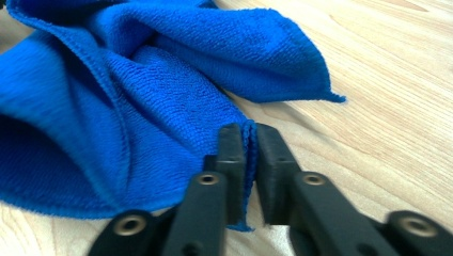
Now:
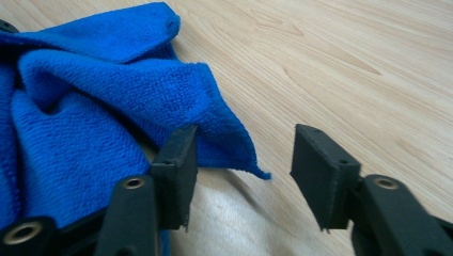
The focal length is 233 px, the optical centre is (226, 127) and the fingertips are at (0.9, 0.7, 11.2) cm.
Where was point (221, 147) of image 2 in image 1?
[291, 80]
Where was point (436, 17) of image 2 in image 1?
out of view
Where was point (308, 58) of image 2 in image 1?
[350, 2]
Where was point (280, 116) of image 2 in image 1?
[333, 57]
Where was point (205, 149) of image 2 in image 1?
[275, 85]
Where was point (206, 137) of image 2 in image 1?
[283, 68]
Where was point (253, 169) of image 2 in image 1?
[327, 95]
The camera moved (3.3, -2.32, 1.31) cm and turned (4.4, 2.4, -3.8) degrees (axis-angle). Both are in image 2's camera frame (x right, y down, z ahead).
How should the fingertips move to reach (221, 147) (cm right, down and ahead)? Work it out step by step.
Same point in image 1: (291, 80)
Lens distortion: small
Without the rotation = (291, 80) rotated by (-4.4, -2.4, 3.8) degrees = (282, 103)
Disparity in x = 282 - 221 = 61 px
Pixels from centre = 282 - 226 = 56 px
Depth = (focal length * move right - pixels from centre * move ahead) / disparity = (233 * 3.3 - 56 * 1.31) / 61 = (768.9 - 73.36) / 61 = 695.54 / 61 = 11.4 cm
Right of the camera = (x - centre x) * depth / focal length = (221 - 226) * 11.4 / 233 = -0.2 cm
Down from the camera = (y - centre y) * depth / focal length = (147 - 127) * 11.4 / 233 = 1.0 cm
Offset = (right, down, depth) - fingertips = (-0.2, 1.0, 11.4) - (0.9, 0.7, 11.2) = (-1.1, 0.3, 0.2) cm
Between the fingers? yes
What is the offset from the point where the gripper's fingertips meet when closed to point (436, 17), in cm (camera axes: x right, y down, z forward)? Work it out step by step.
Same point in image 1: out of view, so can't triangulate
Depth by eye ≈ 23.1 cm
Right of the camera ≈ 21.0 cm
Down from the camera ≈ -11.0 cm
Offset = (right, down, depth) - fingertips = (21.0, -11.0, 23.1) - (0.9, 0.7, 11.2) = (20.1, -11.7, 11.9) cm
Between the fingers? no
